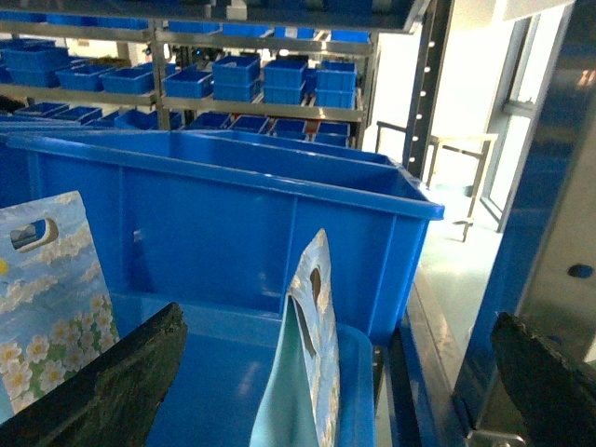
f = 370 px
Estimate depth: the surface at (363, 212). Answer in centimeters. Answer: Approximately 36.8 centimeters.
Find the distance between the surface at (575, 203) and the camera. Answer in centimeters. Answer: Depth: 18.7 centimeters.
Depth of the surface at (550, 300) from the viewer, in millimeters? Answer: The surface at (550, 300) sits about 211 millimeters away.
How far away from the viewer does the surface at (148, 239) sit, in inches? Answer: That's 16.2 inches.
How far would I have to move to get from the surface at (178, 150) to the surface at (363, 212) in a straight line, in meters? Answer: Close to 0.525 meters.
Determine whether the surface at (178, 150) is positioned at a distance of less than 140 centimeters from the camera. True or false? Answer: True
